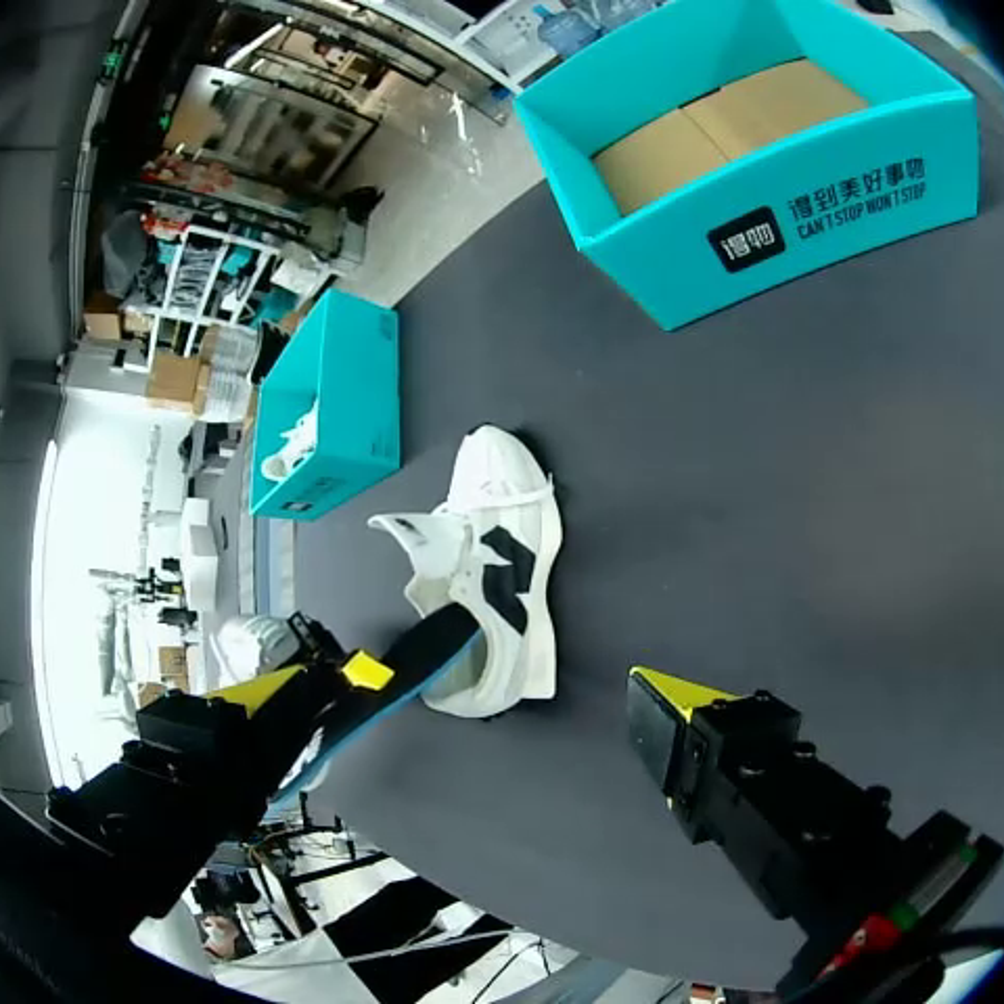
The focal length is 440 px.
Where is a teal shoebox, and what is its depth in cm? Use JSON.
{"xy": [337, 367], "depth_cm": 60.3}
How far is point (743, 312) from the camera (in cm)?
28.9
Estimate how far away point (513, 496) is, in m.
0.405
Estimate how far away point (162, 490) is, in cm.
367.8
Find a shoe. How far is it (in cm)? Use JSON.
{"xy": [480, 553], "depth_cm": 38.8}
